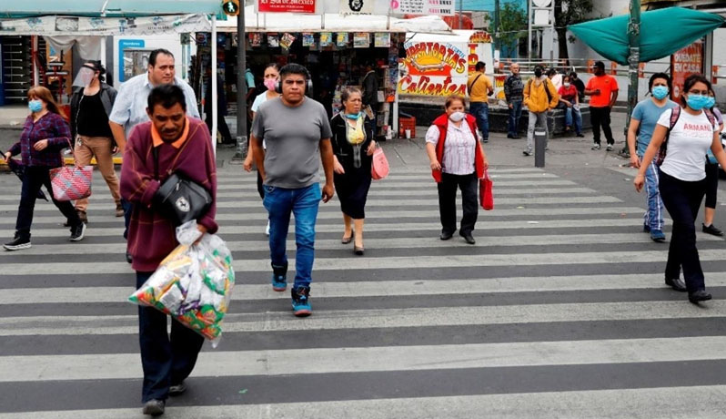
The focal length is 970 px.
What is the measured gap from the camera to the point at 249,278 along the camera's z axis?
858 centimetres

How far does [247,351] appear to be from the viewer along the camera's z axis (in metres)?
6.46

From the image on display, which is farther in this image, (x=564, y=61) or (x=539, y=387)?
(x=564, y=61)

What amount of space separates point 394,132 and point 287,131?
14498 millimetres

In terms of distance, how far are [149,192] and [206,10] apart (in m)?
12.5

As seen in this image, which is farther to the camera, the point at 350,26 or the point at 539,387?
the point at 350,26

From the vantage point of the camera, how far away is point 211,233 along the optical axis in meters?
5.18

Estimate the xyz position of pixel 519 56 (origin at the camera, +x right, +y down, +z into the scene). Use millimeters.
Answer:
(8623, -8374, 53562)

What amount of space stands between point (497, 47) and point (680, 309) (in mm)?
44962

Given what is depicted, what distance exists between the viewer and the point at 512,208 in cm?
1262

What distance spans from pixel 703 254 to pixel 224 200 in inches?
252

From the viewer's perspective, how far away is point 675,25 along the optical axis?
18.1m

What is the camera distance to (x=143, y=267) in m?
5.20

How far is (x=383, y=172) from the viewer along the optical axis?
970 centimetres

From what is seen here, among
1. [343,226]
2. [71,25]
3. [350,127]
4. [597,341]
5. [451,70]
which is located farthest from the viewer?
[451,70]

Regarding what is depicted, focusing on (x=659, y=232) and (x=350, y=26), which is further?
(x=350, y=26)

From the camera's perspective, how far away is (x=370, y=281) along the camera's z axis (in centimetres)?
850

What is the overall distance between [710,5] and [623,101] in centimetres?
1397

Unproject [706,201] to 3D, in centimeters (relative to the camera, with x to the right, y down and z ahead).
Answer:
(379, -9, 1077)

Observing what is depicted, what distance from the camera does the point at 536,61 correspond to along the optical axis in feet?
130

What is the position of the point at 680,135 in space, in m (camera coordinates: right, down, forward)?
(2.58, -0.60, 7.92)

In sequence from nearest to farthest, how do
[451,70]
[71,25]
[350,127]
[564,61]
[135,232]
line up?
[135,232], [350,127], [71,25], [451,70], [564,61]

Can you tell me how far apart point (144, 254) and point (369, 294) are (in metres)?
3.12
